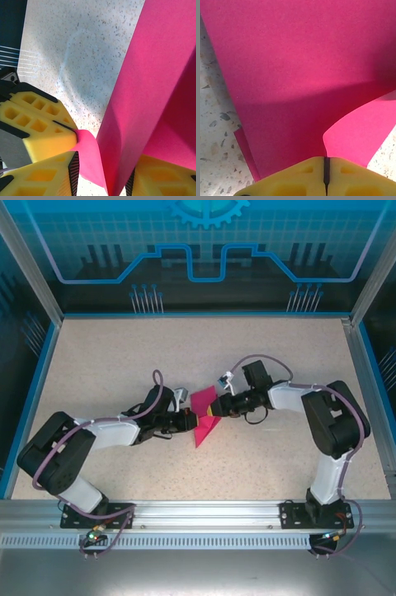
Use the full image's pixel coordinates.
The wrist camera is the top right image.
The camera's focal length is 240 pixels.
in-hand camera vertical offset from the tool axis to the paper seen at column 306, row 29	4.5 cm up.
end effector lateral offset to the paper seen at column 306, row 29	1.0 cm to the left.
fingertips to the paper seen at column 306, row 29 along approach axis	4.0 cm.
